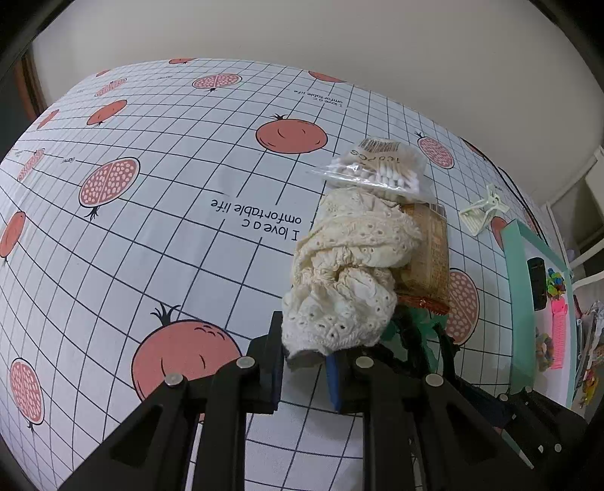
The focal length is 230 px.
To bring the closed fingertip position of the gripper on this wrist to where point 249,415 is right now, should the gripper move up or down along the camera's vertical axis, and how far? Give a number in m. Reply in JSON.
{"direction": "down", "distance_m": 0.051}

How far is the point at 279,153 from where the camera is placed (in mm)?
188

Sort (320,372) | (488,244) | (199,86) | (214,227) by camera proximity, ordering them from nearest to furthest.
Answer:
1. (320,372)
2. (214,227)
3. (488,244)
4. (199,86)

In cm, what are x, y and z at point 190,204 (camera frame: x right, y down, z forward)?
(-8.1, -4.1, 15.2)

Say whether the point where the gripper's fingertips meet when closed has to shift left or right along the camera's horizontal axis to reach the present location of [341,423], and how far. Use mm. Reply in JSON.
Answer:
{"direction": "right", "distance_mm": 24}

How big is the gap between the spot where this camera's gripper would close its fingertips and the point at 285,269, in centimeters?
3.4

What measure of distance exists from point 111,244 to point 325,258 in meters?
0.151

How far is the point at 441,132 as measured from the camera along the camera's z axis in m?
0.288

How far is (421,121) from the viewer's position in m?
0.285

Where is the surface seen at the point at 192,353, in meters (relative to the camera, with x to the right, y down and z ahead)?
(-0.061, 0.052, 0.113)

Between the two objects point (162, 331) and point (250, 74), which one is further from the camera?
point (250, 74)

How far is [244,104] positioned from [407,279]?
0.811 feet

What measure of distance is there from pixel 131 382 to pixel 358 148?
226 mm

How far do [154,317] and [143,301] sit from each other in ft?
0.043

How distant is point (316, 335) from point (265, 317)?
0.174ft

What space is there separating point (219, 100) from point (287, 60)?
0.598 ft

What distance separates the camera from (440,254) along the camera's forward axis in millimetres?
143

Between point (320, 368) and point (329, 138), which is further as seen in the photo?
point (329, 138)

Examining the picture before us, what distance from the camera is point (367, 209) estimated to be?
0.119 m

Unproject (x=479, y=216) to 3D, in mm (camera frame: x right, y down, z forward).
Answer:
(191, -47, 192)

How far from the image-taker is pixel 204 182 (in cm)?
16.2

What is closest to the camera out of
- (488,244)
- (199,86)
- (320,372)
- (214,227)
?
(320,372)

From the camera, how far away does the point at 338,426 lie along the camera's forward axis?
0.109m

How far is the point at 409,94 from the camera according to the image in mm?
307

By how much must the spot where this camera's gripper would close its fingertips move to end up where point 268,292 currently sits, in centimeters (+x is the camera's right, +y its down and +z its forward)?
(-1.9, -1.6, 0.6)

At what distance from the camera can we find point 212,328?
0.122 metres

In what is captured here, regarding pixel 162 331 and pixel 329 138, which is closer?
pixel 162 331
